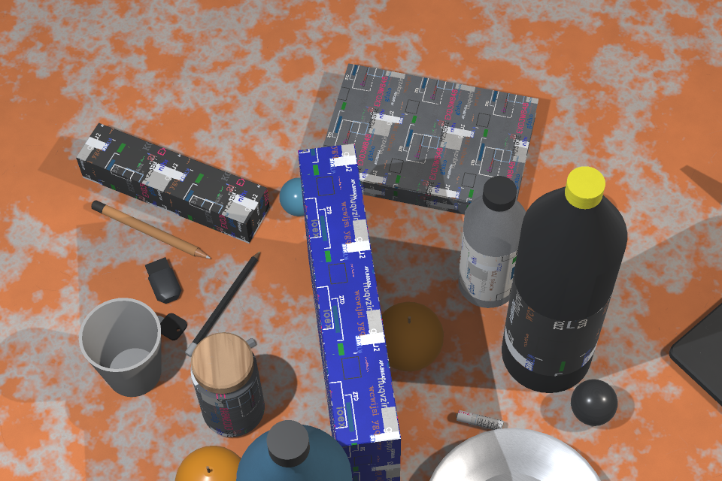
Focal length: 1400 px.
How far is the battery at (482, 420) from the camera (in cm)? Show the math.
Real size ~ 4.5 cm
Endpoints: (456, 414), (502, 426)
Size in the image = sqrt((502 - 456)**2 + (426 - 414)**2) = 48 px
Distance = focal length * real size / size in the image = 1400 * 4.5 / 48 = 131.2 cm
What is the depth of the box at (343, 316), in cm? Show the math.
Real size ~ 5.3 cm
Endpoints: (316, 320), (380, 311)
Size in the image = sqrt((380 - 316)**2 + (320 - 311)**2) = 65 px
Distance = focal length * real size / size in the image = 1400 * 5.3 / 65 = 114.2 cm
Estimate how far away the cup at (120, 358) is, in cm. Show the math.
Real size ~ 9.5 cm
Endpoints: (119, 298), (121, 395)
Size in the image = sqrt((121 - 119)**2 + (395 - 298)**2) = 97 px
Distance = focal length * real size / size in the image = 1400 * 9.5 / 97 = 137.1 cm
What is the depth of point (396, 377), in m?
1.355
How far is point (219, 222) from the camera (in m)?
1.418
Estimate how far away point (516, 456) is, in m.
1.301
